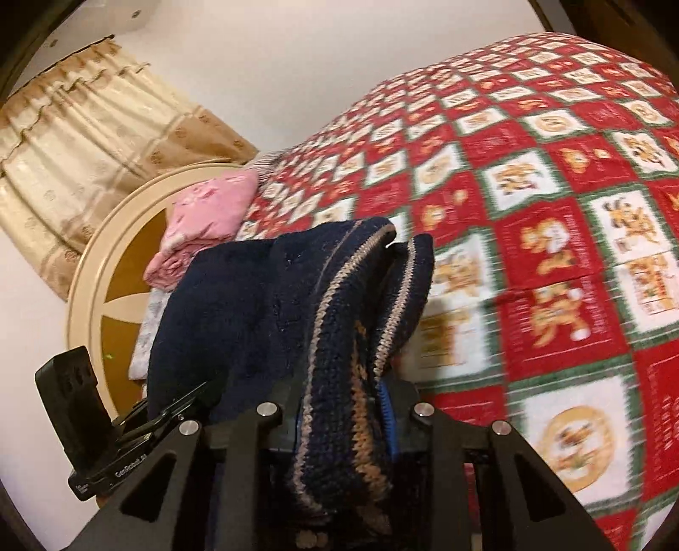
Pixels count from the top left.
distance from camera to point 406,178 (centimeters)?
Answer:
About 36.2 centimeters.
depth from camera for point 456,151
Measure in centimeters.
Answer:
Estimated at 30.0 centimeters.
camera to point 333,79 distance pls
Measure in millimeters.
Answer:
Maybe 1336 millimeters.
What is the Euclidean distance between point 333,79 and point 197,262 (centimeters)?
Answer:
Estimated: 181.5 centimeters.
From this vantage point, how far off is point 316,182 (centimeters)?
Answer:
Somewhere near 60.6 centimeters.
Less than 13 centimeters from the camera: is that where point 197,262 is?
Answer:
No
